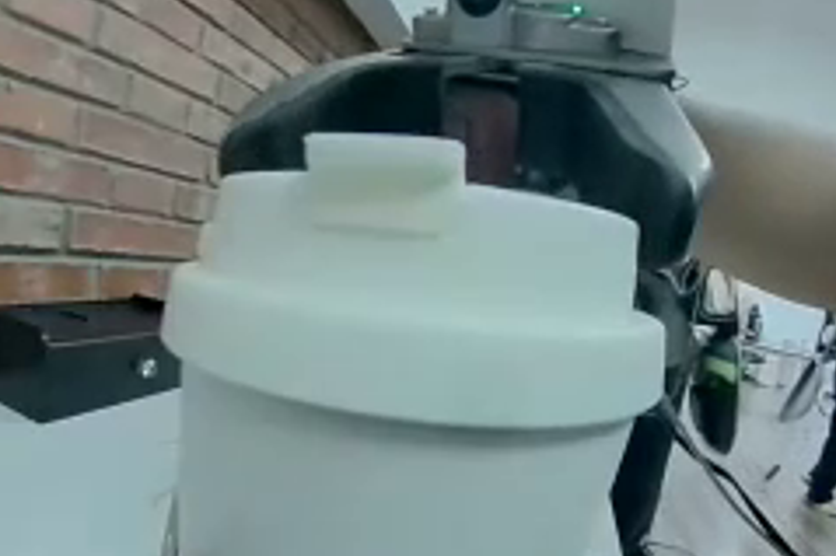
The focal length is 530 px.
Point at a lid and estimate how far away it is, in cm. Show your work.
Position in the image: (372, 284)
Endpoints: (404, 416), (443, 139)
Apparent size = sqrt((443 - 404)^2 + (416 - 139)^2) = 280 px
Physical size: about 2.8 cm
Depth = focal length * physical size / apparent size = 530 * 2.8 / 280 = 5.3 cm
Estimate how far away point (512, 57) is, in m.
0.180
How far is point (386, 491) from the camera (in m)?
0.055
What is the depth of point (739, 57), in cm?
244.3
